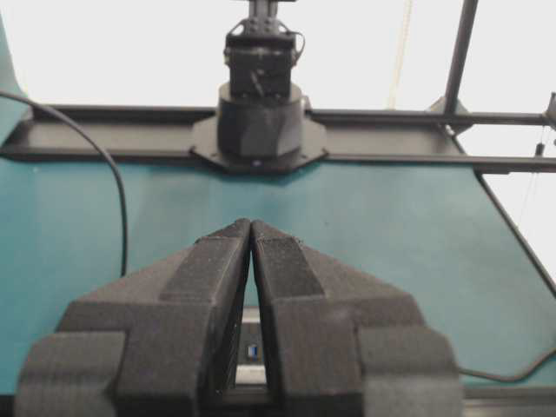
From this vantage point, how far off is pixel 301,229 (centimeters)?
Maybe 63.6cm.
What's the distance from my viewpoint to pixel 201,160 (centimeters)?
It's 77.5cm away.
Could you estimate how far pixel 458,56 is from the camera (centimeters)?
90.0cm.
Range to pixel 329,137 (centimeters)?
That's 84.9cm.
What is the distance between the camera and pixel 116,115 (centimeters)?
Approximately 90.4cm.
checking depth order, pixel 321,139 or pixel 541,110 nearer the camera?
Pixel 321,139, by the look of it.
